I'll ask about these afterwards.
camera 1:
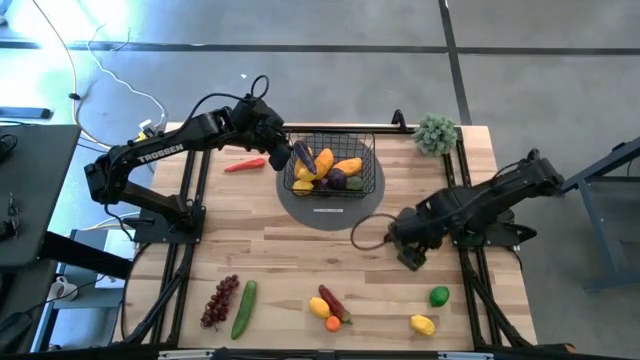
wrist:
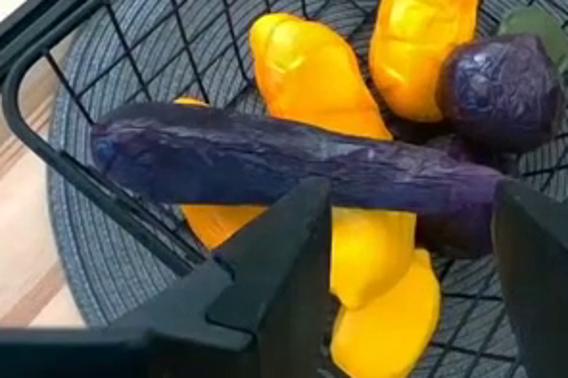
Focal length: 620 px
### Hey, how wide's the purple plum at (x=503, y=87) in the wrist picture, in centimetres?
5.5 cm

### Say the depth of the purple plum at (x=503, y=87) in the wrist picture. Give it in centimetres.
28.9 cm

